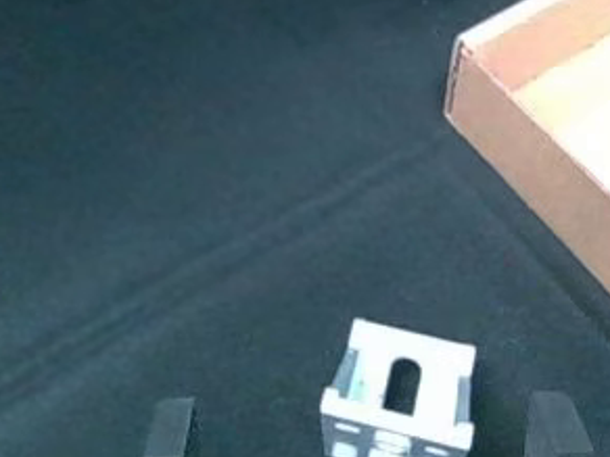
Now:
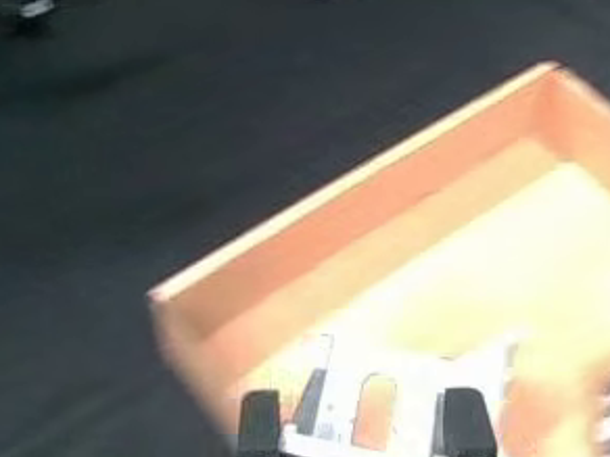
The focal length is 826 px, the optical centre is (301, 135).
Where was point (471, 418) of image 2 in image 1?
on the gripper
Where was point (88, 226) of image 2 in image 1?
[346, 0]
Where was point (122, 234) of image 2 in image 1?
[383, 8]
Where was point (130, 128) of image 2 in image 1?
out of view
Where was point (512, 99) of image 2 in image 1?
out of view
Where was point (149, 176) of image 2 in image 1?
out of view
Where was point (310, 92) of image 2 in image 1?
out of view
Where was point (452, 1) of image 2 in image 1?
out of view
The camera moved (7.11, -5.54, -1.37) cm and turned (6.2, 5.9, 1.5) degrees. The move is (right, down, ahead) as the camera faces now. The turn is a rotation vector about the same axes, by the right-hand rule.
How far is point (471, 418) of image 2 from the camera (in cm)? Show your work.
In image 1: it moves with the camera, so can't triangulate
Estimated depth ≈ 15.4 cm
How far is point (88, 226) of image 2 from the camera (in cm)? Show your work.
In image 1: (346, 0)
Lens distortion: small
With the camera's turn undone = (346, 0) rotated by (-6.2, -5.9, -1.5) degrees = (258, 91)
Disparity in x = 258 - 88 = 170 px
Pixels from centre = 258 - 301 = -43 px
Depth = (focal length · move right - pixels from centre · move ahead) / disparity = (826 · 7.11 - (-43) · (-1.37)) / 170 = (5872.86 - 58.91) / 170 = 5813.95 / 170 = 34.2 cm
